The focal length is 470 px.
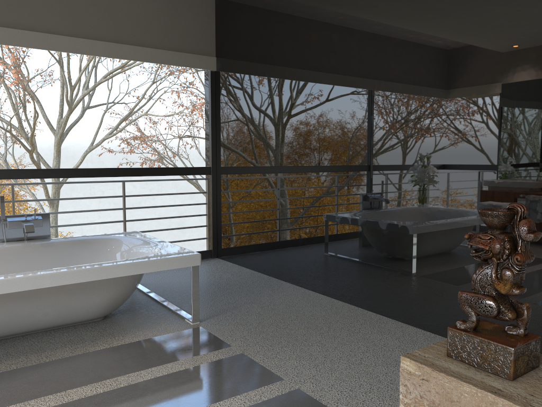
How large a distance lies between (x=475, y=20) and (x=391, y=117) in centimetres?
82

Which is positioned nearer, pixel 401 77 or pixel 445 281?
pixel 445 281

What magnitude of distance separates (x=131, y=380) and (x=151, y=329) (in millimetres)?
751

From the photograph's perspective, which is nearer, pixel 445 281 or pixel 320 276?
pixel 445 281

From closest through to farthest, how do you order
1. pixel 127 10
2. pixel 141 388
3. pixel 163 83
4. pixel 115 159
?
pixel 141 388 → pixel 127 10 → pixel 115 159 → pixel 163 83

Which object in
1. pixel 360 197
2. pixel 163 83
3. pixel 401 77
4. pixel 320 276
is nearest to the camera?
pixel 401 77

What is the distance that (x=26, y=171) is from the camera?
14.3 ft

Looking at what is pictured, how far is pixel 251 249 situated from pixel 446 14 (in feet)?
9.66

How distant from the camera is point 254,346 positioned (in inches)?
116

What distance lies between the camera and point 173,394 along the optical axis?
2347 millimetres

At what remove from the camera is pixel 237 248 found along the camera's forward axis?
17.0 feet

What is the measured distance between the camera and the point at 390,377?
2.53 meters

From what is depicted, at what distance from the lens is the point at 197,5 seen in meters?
5.21

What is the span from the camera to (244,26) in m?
4.86

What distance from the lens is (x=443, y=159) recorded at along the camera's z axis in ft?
9.94

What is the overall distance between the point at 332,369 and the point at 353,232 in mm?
1329

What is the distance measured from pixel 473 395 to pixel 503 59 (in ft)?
7.46

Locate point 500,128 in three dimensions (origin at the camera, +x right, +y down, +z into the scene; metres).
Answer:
(1.33, -0.41, 2.72)

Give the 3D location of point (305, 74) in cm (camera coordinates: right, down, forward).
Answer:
(30, -109, 411)

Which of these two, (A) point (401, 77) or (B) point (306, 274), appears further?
(B) point (306, 274)

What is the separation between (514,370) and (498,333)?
99mm

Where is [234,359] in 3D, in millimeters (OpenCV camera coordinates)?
(-216, 943, 2755)

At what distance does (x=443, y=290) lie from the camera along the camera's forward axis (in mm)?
3077
